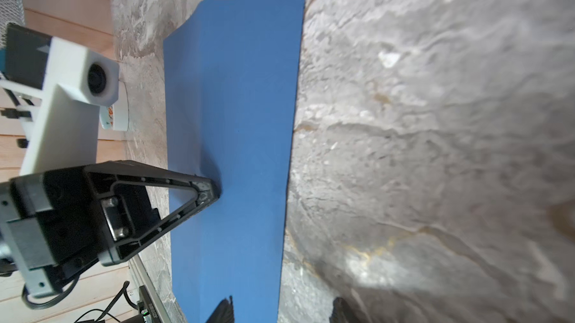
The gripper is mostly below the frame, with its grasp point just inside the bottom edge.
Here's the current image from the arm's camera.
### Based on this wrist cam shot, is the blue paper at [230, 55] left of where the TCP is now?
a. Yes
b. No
a

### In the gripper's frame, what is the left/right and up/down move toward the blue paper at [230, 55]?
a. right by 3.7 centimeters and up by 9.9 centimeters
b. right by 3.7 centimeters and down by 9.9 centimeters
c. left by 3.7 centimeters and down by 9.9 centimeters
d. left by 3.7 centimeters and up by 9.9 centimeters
d

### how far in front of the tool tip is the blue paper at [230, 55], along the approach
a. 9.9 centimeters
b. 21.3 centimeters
a

